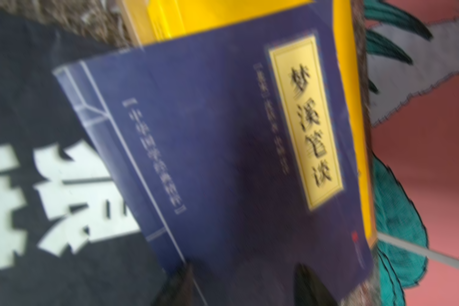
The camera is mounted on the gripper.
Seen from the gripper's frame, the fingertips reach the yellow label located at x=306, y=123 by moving 4 centimeters to the right, 5 centimeters up and 6 centimeters forward.
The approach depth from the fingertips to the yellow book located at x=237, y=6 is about 7 centimeters.
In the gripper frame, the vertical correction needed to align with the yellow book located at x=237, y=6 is 11 centimeters up.
